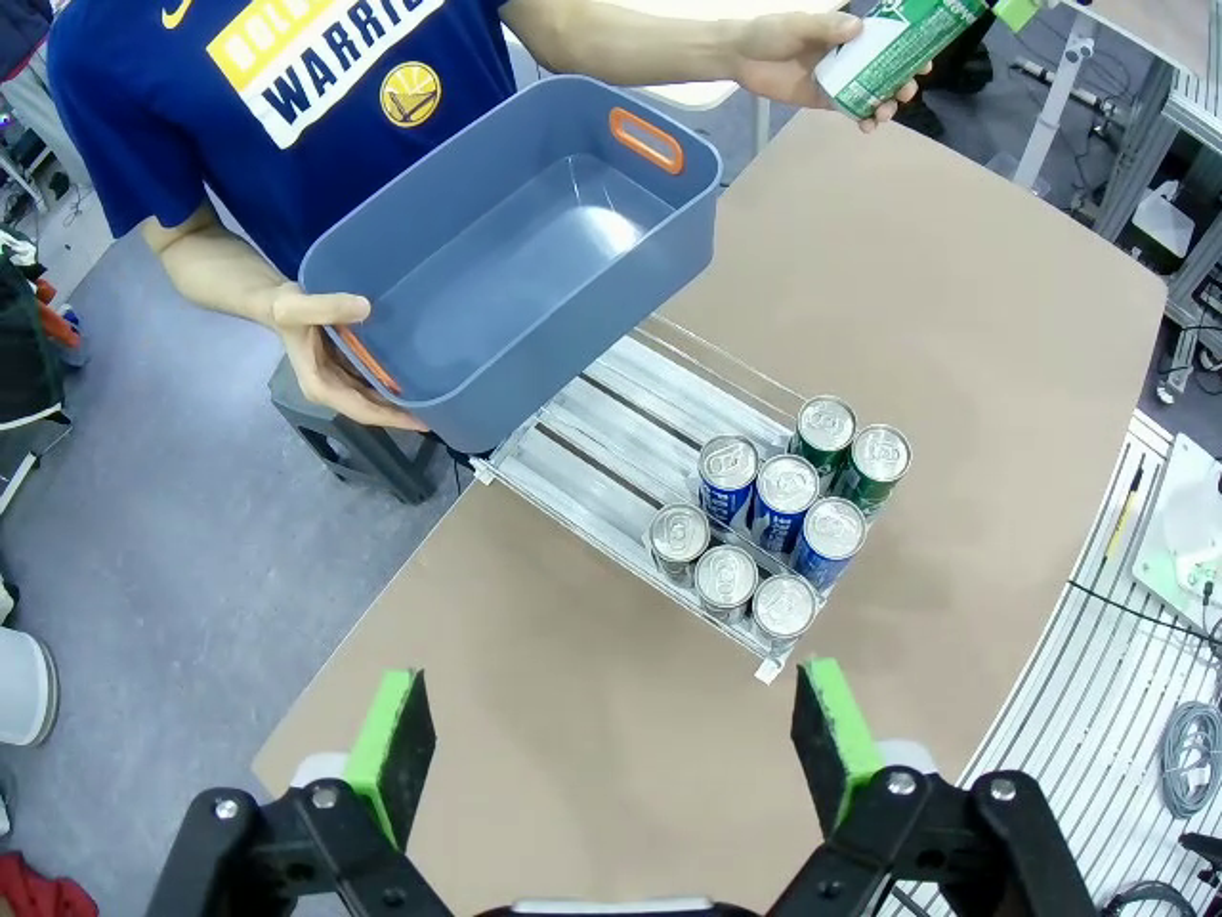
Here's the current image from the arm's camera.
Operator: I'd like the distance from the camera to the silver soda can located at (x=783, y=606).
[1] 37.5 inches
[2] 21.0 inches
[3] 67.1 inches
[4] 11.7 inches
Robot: [2] 21.0 inches
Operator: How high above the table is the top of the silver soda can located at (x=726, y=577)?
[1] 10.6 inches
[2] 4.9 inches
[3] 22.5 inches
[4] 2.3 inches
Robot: [2] 4.9 inches
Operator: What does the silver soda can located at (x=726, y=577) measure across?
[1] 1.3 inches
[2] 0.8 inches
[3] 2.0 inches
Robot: [3] 2.0 inches
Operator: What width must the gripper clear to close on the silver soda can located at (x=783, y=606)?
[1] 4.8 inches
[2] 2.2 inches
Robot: [2] 2.2 inches
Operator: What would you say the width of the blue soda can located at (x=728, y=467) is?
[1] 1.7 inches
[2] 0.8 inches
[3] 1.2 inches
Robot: [1] 1.7 inches
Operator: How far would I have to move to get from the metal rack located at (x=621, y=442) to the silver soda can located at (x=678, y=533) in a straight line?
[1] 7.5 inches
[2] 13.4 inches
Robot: [1] 7.5 inches
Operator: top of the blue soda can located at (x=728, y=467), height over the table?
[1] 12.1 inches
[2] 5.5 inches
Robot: [2] 5.5 inches
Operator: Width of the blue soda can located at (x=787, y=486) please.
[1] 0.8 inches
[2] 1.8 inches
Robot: [2] 1.8 inches
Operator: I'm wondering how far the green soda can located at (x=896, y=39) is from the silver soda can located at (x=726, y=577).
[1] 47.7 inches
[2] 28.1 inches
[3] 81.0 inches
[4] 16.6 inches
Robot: [4] 16.6 inches
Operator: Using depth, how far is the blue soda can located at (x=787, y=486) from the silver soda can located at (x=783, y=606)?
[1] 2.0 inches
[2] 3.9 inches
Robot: [2] 3.9 inches
